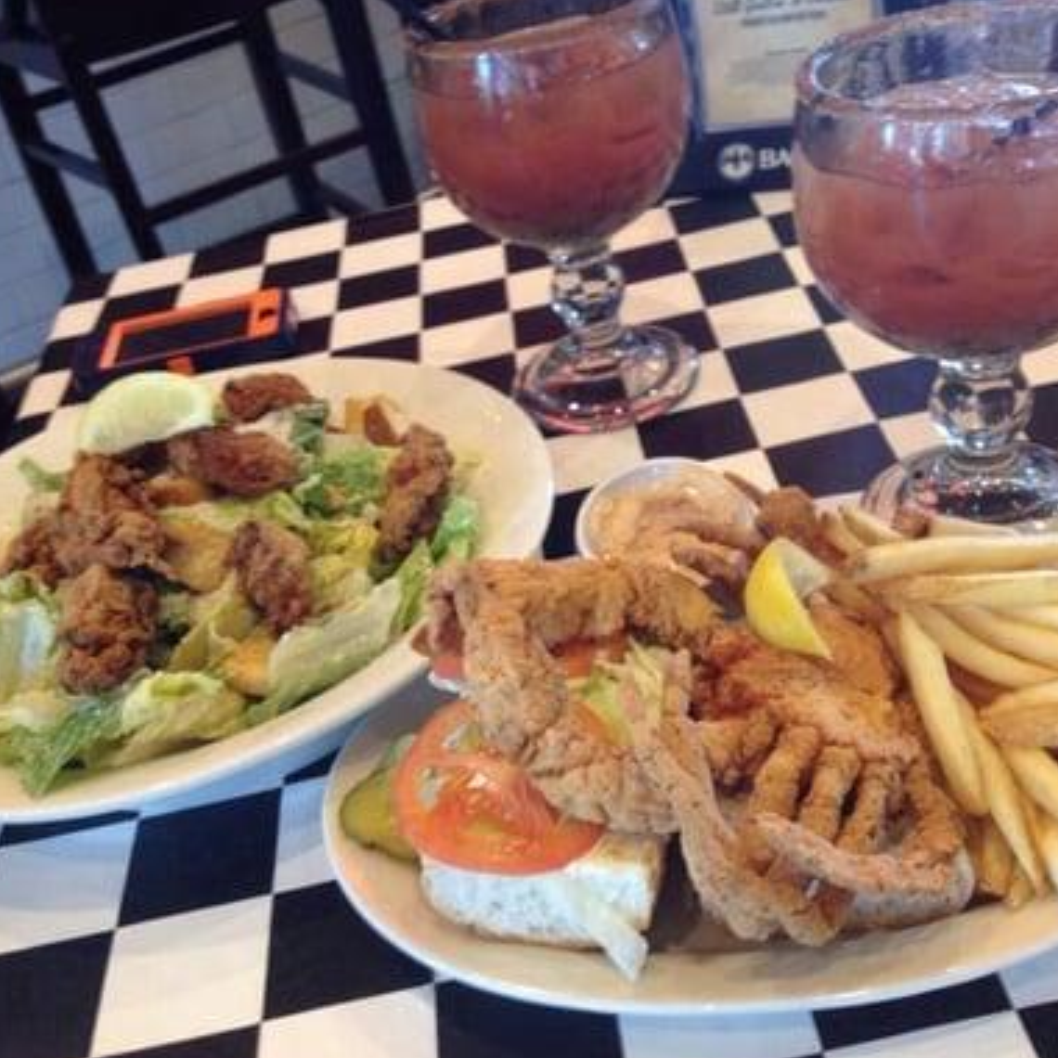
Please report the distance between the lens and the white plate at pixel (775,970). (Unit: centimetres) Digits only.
64.3

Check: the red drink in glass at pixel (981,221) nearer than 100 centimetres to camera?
Yes

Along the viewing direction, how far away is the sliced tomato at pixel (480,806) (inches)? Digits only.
26.5

